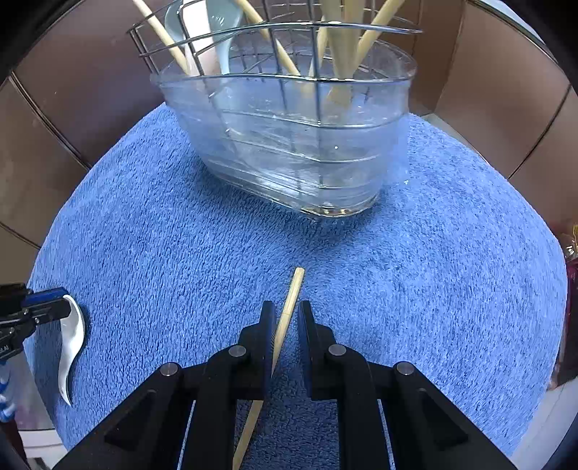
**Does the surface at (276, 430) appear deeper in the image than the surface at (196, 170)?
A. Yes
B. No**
B. No

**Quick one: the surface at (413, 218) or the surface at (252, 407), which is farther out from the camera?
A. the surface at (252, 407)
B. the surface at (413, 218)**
B. the surface at (413, 218)

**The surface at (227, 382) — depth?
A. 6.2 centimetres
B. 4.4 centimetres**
A. 6.2 centimetres

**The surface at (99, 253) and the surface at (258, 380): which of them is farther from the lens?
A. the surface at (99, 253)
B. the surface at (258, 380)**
A. the surface at (99, 253)

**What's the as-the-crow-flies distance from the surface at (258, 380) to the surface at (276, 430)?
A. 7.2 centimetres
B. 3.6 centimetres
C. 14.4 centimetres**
A. 7.2 centimetres

